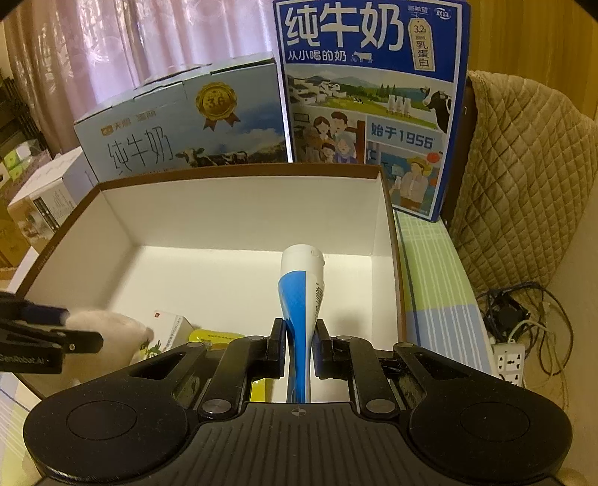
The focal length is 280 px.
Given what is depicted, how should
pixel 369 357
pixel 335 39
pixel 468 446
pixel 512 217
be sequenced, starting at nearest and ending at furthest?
pixel 468 446
pixel 369 357
pixel 335 39
pixel 512 217

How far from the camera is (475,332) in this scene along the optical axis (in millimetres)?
234

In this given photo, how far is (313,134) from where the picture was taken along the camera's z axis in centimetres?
35.1

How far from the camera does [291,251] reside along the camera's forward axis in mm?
159

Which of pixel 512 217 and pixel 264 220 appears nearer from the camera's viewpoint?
pixel 264 220

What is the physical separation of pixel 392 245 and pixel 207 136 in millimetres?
252

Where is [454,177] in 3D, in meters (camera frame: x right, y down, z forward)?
(0.252, -0.129, 0.387)

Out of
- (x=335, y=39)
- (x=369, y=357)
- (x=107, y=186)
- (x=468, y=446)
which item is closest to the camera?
(x=468, y=446)

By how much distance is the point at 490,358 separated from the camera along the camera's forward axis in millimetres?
212

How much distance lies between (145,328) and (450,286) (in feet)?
1.055

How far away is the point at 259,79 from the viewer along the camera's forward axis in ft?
0.843

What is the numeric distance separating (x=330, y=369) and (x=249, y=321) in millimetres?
192

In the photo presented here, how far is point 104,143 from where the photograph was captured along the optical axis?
27.5cm

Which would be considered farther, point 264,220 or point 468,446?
point 264,220

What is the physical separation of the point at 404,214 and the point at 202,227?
0.261 metres

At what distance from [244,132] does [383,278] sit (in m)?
0.229

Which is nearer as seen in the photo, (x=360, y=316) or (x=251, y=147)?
(x=360, y=316)

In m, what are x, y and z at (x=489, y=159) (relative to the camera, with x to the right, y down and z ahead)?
(0.308, -0.160, 0.353)

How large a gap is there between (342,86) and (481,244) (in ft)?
1.257

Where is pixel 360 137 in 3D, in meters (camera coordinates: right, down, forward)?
(0.077, -0.149, 0.316)

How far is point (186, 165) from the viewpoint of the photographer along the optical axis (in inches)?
12.78

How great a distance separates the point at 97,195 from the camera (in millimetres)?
283

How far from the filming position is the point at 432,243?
31.8cm
